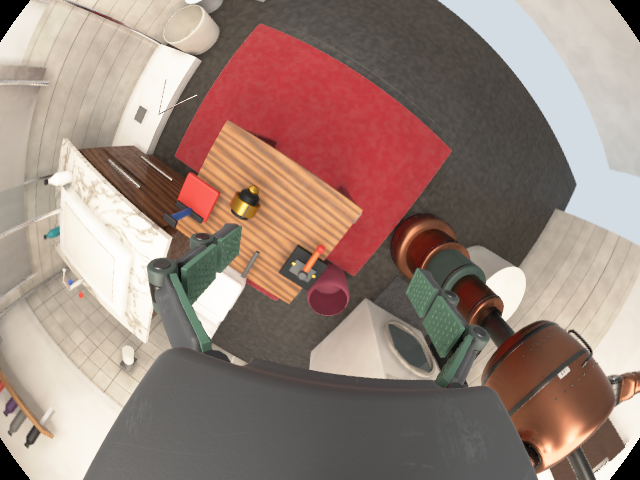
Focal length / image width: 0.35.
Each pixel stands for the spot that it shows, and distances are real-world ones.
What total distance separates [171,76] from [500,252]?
3.240 metres

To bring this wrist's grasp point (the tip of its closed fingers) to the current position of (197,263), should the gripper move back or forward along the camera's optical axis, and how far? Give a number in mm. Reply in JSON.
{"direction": "back", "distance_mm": 67}

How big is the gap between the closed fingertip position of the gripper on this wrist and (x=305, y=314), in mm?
1885

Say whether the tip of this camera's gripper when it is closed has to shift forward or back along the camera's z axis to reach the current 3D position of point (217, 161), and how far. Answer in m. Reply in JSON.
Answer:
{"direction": "forward", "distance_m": 0.580}

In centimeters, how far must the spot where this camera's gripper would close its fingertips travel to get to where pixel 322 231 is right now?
66.2

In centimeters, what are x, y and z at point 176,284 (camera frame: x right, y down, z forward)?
(-6.0, 1.9, 8.1)

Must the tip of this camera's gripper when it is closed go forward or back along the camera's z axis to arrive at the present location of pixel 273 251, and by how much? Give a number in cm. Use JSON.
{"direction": "forward", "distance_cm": 69.4}

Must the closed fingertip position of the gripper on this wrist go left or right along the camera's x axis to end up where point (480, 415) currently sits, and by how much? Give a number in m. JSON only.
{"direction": "right", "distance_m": 0.032}

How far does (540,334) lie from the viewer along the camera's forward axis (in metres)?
0.426

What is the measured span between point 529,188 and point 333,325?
2.304 meters

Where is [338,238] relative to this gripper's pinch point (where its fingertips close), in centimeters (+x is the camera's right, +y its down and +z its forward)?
(6.2, -2.2, 66.8)

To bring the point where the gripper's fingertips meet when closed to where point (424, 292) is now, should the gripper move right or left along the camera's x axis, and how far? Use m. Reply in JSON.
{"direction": "right", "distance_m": 0.068}

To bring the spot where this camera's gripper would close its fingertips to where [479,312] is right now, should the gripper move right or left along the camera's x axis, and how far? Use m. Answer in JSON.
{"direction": "right", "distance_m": 0.685}

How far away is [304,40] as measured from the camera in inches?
46.45

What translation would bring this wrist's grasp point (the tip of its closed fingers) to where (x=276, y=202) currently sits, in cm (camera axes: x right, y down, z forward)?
(-16.3, -15.2, 62.9)

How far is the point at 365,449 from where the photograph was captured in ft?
0.089

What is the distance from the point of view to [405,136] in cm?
138.3

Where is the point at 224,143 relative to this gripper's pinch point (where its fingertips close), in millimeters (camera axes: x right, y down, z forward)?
(-356, -369, 557)

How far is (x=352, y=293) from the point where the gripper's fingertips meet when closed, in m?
1.750

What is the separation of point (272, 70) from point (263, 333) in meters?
2.251
